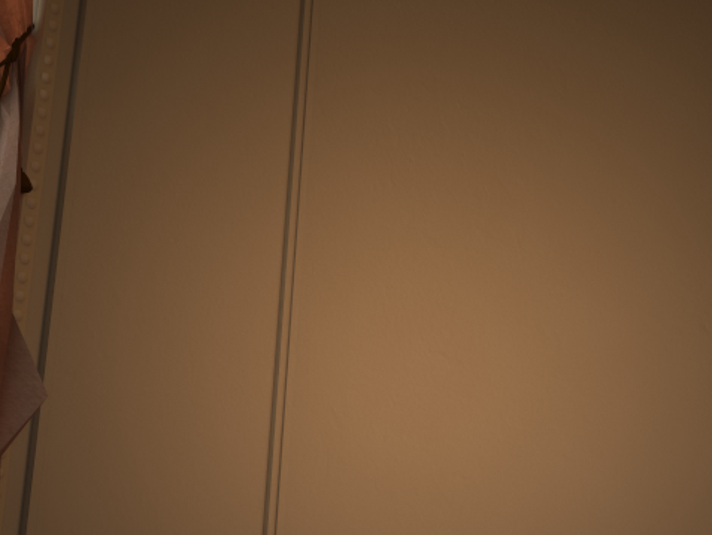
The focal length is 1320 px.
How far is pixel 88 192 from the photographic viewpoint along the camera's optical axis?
9.26 feet

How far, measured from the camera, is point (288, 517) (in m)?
3.08

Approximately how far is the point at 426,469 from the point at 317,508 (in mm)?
371

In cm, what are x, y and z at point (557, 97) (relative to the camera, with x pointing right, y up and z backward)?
(60, 50, -397)

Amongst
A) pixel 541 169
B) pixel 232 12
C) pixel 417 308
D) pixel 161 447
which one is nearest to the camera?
pixel 161 447

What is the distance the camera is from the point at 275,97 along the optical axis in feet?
10.9

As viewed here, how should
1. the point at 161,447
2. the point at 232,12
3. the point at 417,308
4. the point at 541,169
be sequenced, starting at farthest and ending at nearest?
the point at 541,169
the point at 417,308
the point at 232,12
the point at 161,447

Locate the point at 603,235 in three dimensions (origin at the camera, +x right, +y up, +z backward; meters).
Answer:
(0.73, 0.09, -3.91)

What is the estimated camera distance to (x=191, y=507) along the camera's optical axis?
2884mm

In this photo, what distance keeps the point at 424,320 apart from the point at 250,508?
77 centimetres

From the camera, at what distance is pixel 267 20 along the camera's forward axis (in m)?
3.36

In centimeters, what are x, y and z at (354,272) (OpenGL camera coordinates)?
(0, -1, -339)

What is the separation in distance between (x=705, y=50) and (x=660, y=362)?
1.07 metres

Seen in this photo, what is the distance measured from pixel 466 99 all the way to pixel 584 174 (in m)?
0.44

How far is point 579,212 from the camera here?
3895 mm

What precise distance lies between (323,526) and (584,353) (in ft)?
3.40

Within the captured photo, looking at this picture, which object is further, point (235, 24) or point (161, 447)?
point (235, 24)

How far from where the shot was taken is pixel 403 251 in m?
3.51

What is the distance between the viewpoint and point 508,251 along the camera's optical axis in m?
3.73

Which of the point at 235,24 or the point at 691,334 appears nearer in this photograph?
the point at 235,24

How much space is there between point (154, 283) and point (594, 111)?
1.68 metres

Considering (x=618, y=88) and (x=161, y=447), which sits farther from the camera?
(x=618, y=88)

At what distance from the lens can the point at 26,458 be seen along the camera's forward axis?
2569mm
